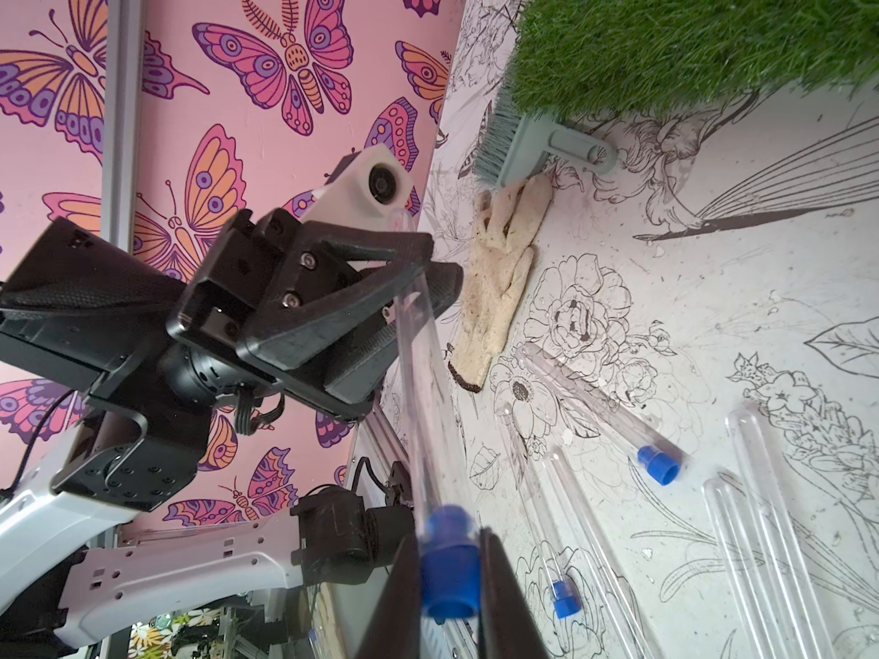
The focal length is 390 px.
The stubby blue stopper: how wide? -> 12 mm
